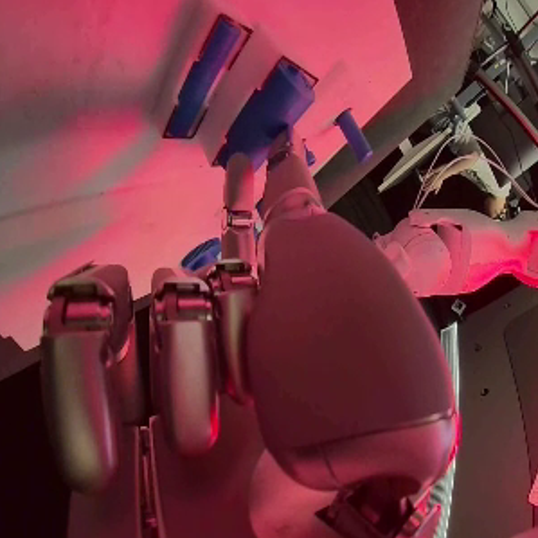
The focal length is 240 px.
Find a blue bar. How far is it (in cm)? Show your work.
Location: (207, 80)
Endpoints: (175, 137), (230, 20)
Span in the image = √((230 - 175)² + (137 - 20)²) = 129 px
Actual span ≈ 5.5 cm
Depth = focal length · actual span / span in the image = 240 · 5.5 / 129 = 10.2 cm
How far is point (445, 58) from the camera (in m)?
0.257
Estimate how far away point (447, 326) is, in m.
2.470
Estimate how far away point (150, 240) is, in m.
0.211
